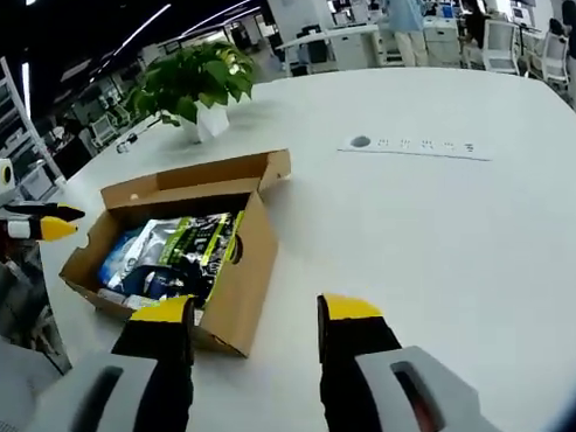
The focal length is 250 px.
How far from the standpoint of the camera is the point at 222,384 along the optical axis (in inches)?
7.69

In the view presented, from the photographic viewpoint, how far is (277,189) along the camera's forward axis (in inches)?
15.85

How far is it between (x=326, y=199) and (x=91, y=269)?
38.7cm

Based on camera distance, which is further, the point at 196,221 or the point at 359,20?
the point at 359,20

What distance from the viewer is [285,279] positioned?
0.27 m

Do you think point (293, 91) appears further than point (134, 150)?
No

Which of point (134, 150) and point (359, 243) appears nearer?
point (359, 243)

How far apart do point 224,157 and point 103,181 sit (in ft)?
2.00

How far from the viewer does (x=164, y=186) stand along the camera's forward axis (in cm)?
46.9

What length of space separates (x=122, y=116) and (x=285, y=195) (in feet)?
19.29

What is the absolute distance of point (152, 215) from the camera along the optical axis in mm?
318

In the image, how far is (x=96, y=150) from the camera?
156.64 inches

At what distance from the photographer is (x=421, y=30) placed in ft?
5.43

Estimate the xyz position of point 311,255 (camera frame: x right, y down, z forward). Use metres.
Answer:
(0.028, 0.047, 0.291)

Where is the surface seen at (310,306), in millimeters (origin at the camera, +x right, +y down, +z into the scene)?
(25, 94, 243)

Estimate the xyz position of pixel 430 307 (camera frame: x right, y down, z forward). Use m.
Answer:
(0.140, 0.091, 0.199)

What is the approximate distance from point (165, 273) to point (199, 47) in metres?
0.58

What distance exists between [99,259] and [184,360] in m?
0.37

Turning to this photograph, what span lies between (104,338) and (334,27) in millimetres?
5610

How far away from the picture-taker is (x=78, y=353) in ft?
0.76

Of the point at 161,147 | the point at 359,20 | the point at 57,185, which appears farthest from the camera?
the point at 359,20

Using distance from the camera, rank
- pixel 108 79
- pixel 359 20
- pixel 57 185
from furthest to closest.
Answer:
pixel 108 79 → pixel 359 20 → pixel 57 185

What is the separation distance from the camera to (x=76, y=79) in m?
3.66
